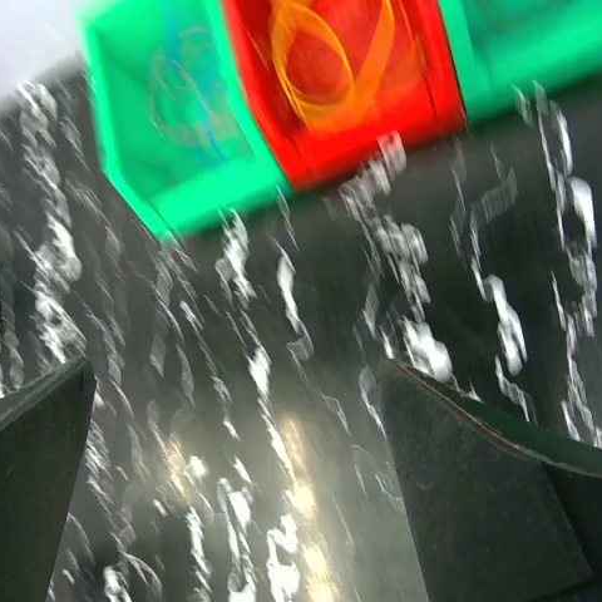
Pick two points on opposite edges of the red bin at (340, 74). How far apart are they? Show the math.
Physical span: about 12.0 cm
Opposite edges: (247, 99), (447, 48)
Apparent span = sqrt((447 - 247)^2 + (99 - 48)^2) = 206 px
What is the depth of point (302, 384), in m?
0.369
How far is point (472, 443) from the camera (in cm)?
9.0
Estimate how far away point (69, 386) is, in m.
0.127
